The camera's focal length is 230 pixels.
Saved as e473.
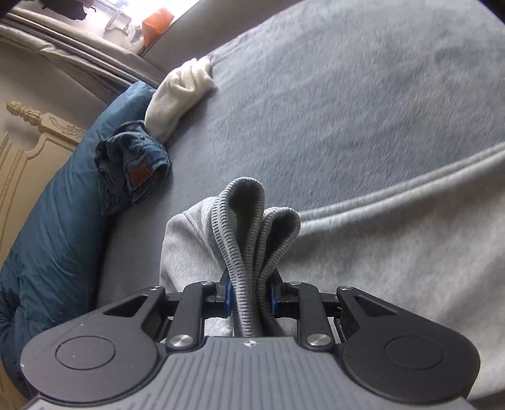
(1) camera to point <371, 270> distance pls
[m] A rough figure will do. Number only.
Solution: 0.17
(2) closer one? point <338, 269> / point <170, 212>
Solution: point <338, 269>
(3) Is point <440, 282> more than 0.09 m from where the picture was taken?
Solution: yes
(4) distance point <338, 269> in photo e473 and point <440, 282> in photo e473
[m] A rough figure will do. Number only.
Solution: 0.09
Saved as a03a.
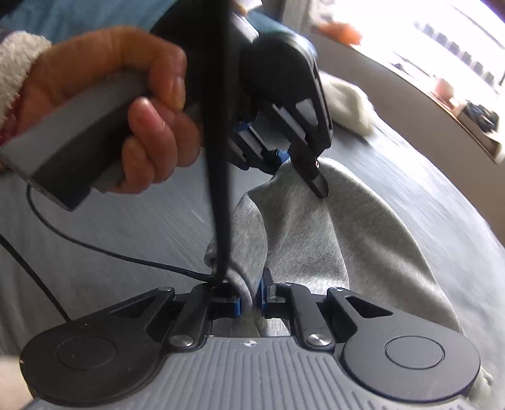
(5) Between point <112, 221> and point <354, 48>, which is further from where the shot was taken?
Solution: point <354, 48>
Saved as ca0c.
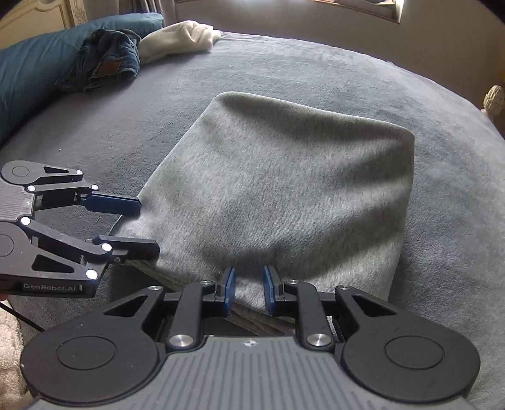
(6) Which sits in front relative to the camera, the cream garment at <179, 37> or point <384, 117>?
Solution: point <384, 117>
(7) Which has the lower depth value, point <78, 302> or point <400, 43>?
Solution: point <78, 302>
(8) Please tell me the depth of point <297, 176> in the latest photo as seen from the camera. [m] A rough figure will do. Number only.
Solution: 0.16
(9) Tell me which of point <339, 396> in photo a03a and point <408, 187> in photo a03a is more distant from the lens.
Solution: point <408, 187> in photo a03a
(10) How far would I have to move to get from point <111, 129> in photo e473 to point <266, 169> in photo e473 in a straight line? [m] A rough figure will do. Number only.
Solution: 0.59
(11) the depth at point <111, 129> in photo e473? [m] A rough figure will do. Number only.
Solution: 0.61
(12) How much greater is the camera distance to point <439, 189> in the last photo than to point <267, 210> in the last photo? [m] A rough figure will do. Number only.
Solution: 0.08
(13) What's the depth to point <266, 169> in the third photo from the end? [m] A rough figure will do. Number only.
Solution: 0.30
